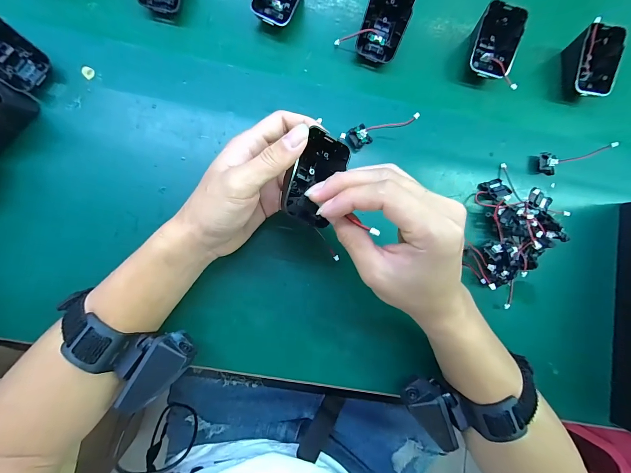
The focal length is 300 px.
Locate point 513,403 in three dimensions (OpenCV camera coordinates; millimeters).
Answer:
(150, 127, 242)

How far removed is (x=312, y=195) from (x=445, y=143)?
207 mm

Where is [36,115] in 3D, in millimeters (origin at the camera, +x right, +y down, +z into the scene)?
(-265, -115, 275)

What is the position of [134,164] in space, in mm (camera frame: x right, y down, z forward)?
(-177, -70, 286)

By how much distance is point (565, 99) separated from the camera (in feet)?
1.19

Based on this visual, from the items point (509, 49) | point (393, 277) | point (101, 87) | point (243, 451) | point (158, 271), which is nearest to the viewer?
point (393, 277)

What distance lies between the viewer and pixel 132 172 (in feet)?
0.94

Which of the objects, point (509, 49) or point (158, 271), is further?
point (509, 49)

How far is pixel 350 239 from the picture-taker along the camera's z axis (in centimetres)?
20.9

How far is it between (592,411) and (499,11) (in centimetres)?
42.5

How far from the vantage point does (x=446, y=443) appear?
0.900ft

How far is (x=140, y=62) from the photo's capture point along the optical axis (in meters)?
0.29

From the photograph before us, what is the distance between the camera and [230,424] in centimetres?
38.3

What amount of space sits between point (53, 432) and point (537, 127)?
0.52 m

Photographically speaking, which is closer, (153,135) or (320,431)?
(153,135)

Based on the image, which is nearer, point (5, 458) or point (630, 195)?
point (5, 458)

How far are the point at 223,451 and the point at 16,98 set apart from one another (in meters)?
0.43

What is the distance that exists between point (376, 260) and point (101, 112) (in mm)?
294

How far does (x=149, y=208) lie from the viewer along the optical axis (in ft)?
0.94

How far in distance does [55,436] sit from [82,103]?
0.935ft

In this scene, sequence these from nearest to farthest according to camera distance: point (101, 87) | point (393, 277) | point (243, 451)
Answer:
point (393, 277)
point (101, 87)
point (243, 451)

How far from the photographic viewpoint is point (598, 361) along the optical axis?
1.104 ft

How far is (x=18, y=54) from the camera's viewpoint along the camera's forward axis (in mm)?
268
